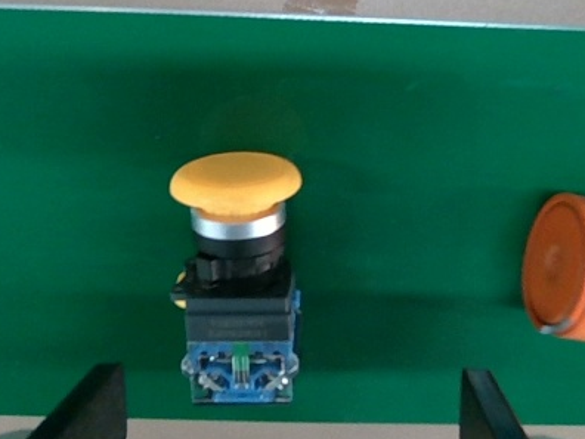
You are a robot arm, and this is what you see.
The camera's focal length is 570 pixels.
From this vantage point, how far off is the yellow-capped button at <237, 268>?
about 17 centimetres
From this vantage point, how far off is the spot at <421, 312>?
about 20 centimetres
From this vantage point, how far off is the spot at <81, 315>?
about 21 centimetres
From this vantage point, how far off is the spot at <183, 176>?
about 17 centimetres
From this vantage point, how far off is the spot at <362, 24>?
about 17 centimetres
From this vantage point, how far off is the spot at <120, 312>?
about 21 centimetres
